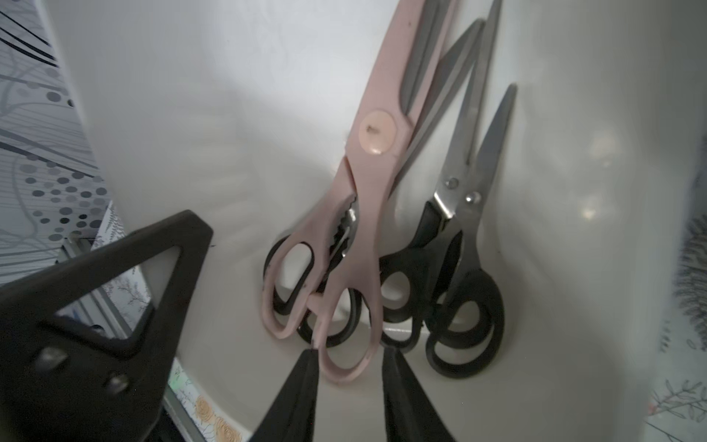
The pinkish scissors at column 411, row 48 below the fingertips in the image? no
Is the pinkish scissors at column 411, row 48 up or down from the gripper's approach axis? up
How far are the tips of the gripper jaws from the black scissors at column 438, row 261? approx 2.4 in
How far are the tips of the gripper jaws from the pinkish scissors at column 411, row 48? approx 4.6 in
